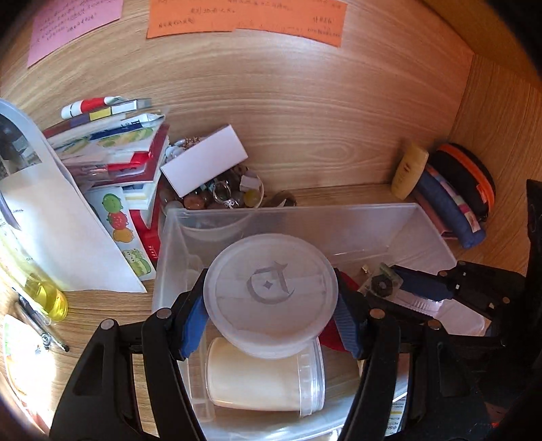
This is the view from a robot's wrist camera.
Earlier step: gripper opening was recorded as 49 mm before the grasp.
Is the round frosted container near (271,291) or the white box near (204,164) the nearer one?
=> The round frosted container
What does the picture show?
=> A black gripper holds a round, whitish container over a translucent plastic bin with other items in it.
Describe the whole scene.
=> Two black gripper fingers hold a round, pale container above a translucent bin that has a cream-coloured cylinder and some red and black items inside. Behind the bin are a stack of books or cards, a small white box and other clutter against a wood-grain panel. Pink and orange pieces of paper are at the top of the panel.
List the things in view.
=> Gripper, round container, translucent bin, cream cylinder, small white box, stacked books or cards, coloured paper, wooden panel
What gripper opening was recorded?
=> The recorded gripper opening was 49 mm.
